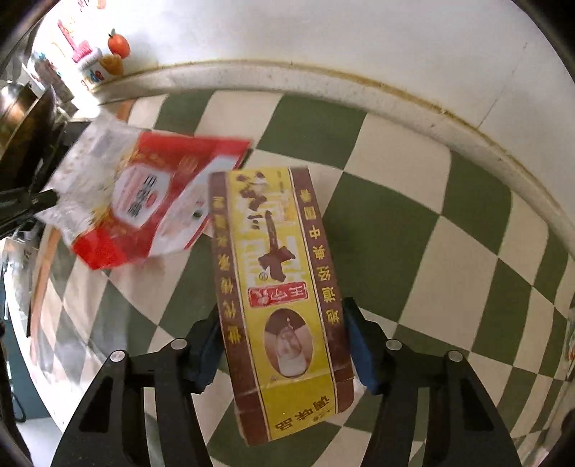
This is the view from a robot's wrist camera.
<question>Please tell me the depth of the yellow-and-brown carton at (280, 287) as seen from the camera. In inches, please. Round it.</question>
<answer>4 in</answer>
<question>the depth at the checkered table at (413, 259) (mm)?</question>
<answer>129 mm</answer>
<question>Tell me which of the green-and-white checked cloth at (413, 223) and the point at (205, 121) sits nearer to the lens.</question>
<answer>the green-and-white checked cloth at (413, 223)</answer>
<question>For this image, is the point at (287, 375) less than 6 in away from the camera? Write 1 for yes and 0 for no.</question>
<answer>1</answer>
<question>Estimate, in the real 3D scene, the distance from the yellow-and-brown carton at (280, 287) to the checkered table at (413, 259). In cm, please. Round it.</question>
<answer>9 cm</answer>
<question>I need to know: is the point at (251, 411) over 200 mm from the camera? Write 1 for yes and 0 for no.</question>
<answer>0</answer>
